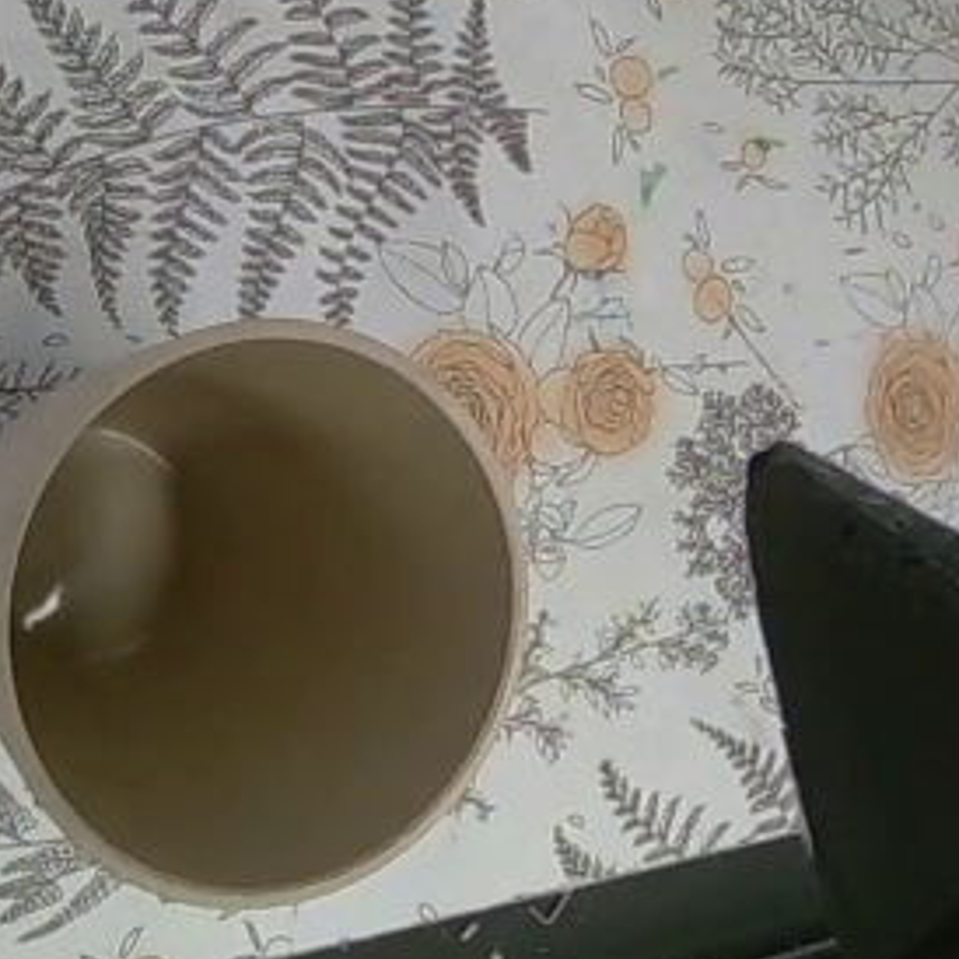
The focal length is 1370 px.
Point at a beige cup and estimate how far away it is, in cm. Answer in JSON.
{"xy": [239, 582], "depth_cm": 26.3}
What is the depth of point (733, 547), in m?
0.349
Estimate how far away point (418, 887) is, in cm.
30.4
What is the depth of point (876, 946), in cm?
11.4
